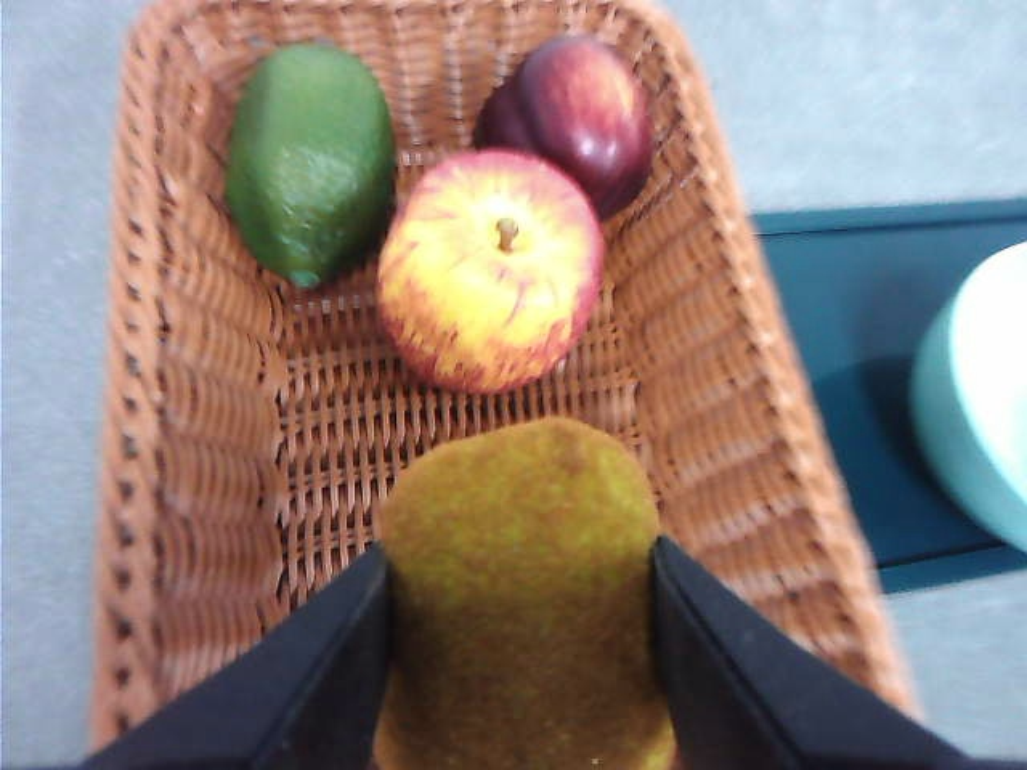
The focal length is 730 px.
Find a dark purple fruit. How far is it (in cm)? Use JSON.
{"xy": [583, 113], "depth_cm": 24.0}
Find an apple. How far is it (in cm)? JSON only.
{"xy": [491, 268], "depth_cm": 20.6}
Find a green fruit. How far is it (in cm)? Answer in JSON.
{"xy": [308, 156], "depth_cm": 22.9}
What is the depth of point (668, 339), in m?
0.261
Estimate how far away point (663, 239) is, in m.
0.267
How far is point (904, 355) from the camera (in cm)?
30.9
